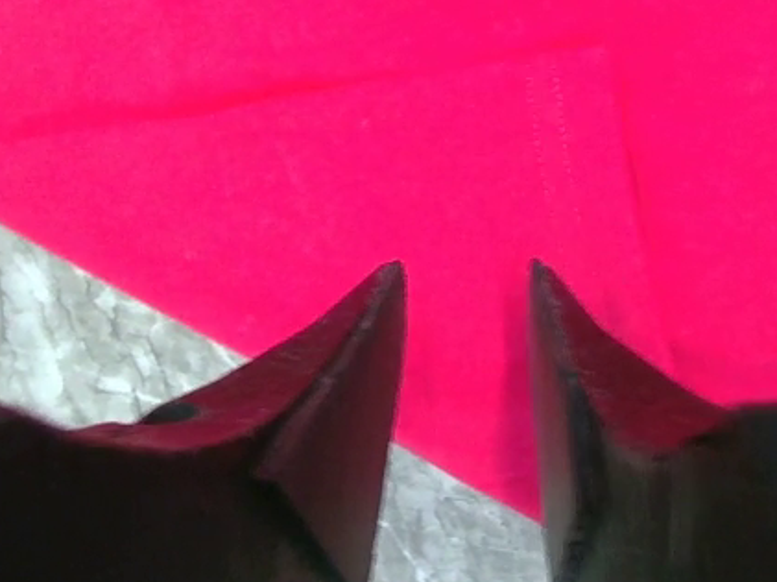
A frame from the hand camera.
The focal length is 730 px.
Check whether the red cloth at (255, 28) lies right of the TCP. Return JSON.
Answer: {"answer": false}
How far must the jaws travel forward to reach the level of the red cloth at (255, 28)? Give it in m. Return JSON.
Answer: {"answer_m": 0.074}
